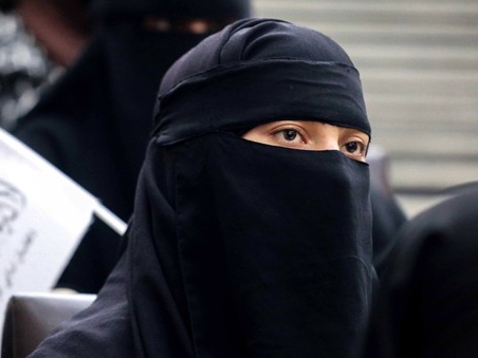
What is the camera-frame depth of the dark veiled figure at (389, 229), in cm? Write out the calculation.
Edges: (373, 181), (377, 267)
Actual size across the line of sight ≈ 23.4 cm
Size in pixels = √((377 - 373)² + (267 - 181)²) = 86 px
Focal length ≈ 2930 px
Depth = focal length · actual size / size in pixels = 2930 · 23.4 / 86 = 797.2 cm
